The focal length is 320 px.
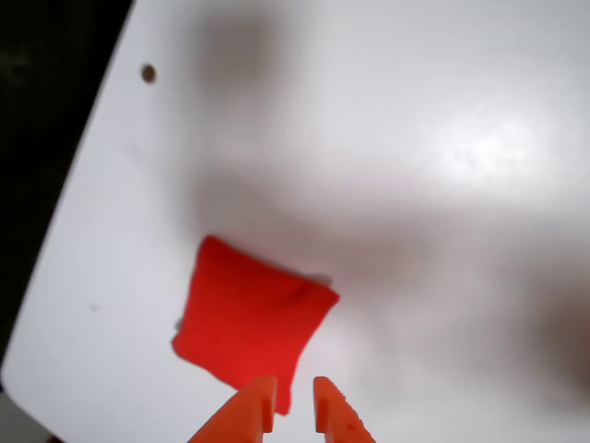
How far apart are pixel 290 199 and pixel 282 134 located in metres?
0.04

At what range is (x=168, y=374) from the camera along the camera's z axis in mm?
252

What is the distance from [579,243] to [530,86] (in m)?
0.08

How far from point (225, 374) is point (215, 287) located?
0.235ft

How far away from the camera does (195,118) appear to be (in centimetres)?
17.6

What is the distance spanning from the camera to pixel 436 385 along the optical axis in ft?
0.69

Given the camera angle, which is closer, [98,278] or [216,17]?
[216,17]

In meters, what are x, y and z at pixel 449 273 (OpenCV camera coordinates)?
(0.088, 0.027, 0.181)

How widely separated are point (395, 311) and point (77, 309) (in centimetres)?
23.2

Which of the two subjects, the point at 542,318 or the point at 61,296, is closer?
the point at 542,318

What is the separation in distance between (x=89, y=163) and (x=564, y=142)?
0.26m

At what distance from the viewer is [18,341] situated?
274mm

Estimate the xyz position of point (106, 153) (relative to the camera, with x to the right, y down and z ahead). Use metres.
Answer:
(-0.112, -0.044, 0.193)

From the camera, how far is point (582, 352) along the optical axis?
0.599 ft

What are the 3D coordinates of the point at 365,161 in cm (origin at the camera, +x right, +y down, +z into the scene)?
(3.8, -3.4, 16.8)

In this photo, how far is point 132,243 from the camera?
0.701 ft

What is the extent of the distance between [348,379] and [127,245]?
0.17 m

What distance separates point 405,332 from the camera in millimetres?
200

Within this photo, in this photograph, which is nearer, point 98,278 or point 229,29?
point 229,29

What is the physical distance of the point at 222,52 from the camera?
16.2 cm

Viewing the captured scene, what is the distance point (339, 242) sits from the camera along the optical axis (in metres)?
0.19
